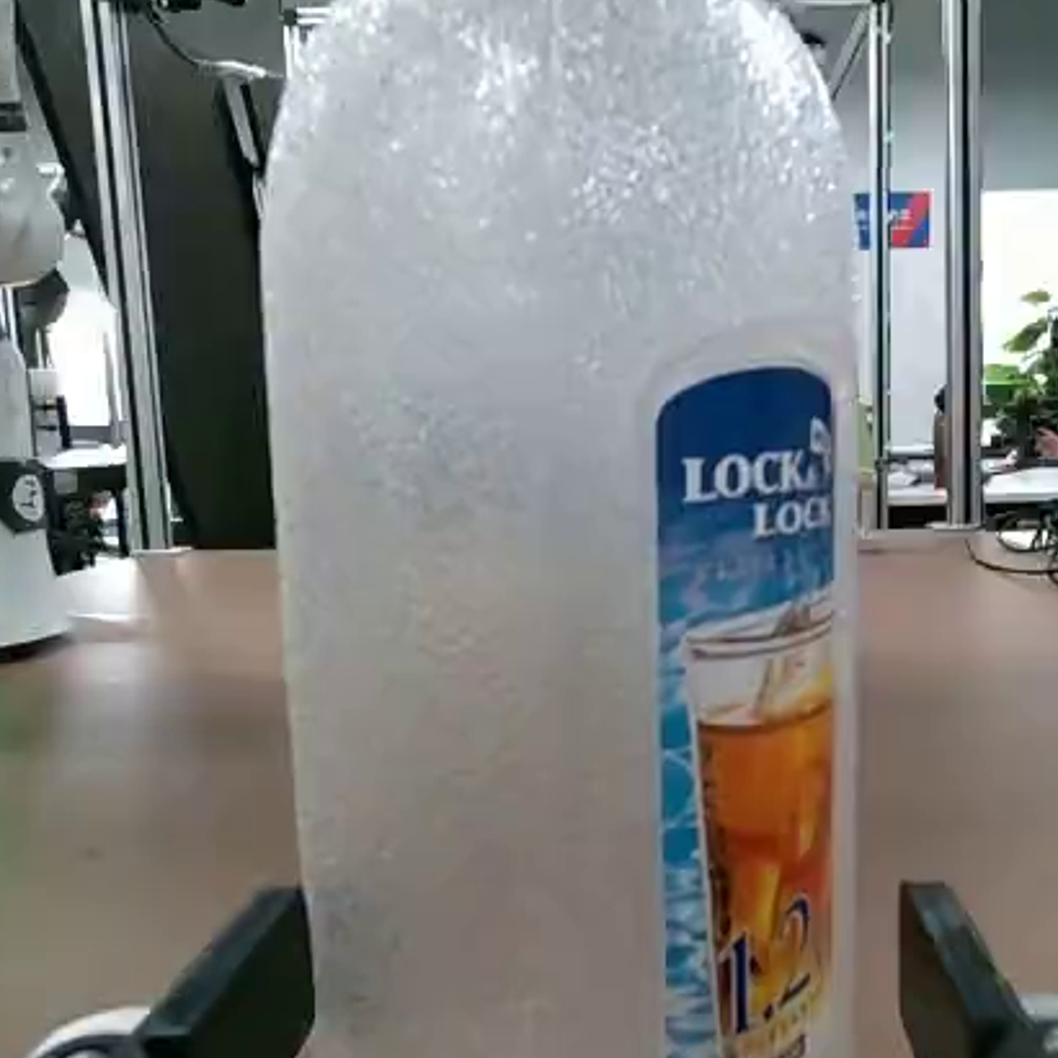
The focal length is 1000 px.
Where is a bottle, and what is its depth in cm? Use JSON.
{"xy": [558, 218], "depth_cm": 11.6}
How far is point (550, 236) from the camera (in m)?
0.116
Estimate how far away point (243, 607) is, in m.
0.936
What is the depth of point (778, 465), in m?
0.129
